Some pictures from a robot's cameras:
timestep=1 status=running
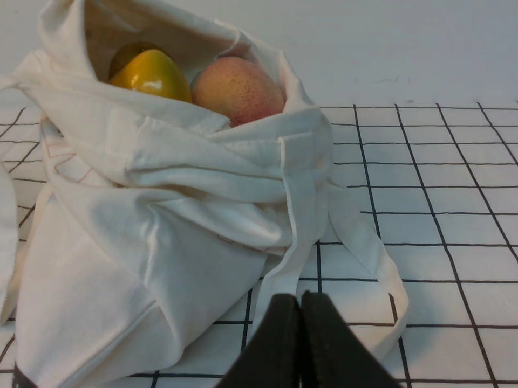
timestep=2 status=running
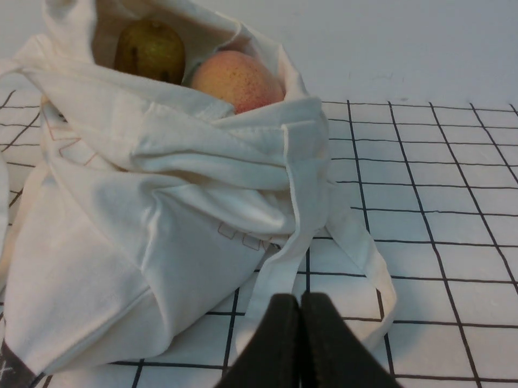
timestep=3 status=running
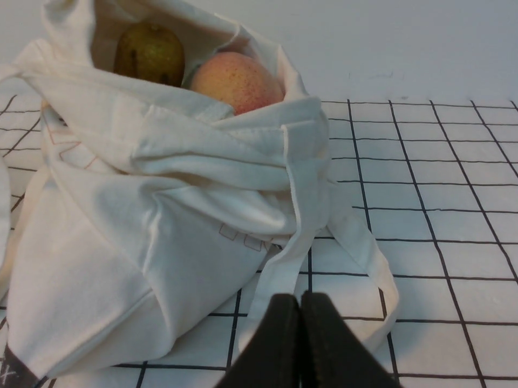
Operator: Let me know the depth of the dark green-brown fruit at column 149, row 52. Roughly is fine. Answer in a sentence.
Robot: The dark green-brown fruit at column 149, row 52 lies at roughly 13 inches from the camera.
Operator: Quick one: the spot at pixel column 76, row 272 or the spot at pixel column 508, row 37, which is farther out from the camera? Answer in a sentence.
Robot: Of the pair the spot at pixel column 508, row 37 and the spot at pixel column 76, row 272, the one farther out is the spot at pixel column 508, row 37.
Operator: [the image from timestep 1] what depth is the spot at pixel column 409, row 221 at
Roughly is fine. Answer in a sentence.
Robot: Relative to the camera, the spot at pixel column 409, row 221 sits at a depth of 15 inches.
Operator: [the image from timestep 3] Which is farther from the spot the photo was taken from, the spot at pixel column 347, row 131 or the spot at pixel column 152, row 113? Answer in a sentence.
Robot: Between the spot at pixel column 347, row 131 and the spot at pixel column 152, row 113, the more distant from the lens is the spot at pixel column 347, row 131.
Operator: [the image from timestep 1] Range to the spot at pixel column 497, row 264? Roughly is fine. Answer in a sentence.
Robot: The spot at pixel column 497, row 264 sits 14 inches from the camera.
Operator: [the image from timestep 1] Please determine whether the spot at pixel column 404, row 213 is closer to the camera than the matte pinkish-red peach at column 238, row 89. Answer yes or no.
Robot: No.
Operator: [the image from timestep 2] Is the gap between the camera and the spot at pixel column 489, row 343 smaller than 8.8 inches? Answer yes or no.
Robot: No.
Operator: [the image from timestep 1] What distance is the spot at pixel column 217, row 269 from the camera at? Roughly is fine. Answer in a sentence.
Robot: Along the camera's viewing axis, the spot at pixel column 217, row 269 is 11 inches out.
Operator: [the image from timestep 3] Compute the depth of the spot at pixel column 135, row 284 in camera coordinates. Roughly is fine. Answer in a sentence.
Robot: The spot at pixel column 135, row 284 sits 9 inches from the camera.
